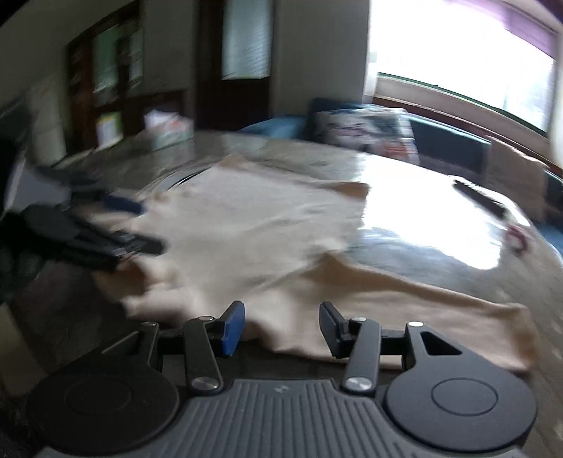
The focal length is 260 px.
The garment @ (253, 240) sits 28.5cm from the camera.
The spot at pixel (176, 78) sits 207.8cm from the camera.
The spot at pixel (381, 134) sits 143.1cm from the camera.
The spot at pixel (181, 176) sits 43.3cm from the camera.
The spot at pixel (239, 153) sits 54.9cm from the camera.
The spot at pixel (393, 150) sits 140.5cm from the camera.
Compared with the spot at pixel (270, 333), the spot at pixel (363, 178) is farther from the lens by 28.0cm.
Taking depth into account, the garment @ (253, 240) and the spot at pixel (176, 78) are 264.4cm apart.
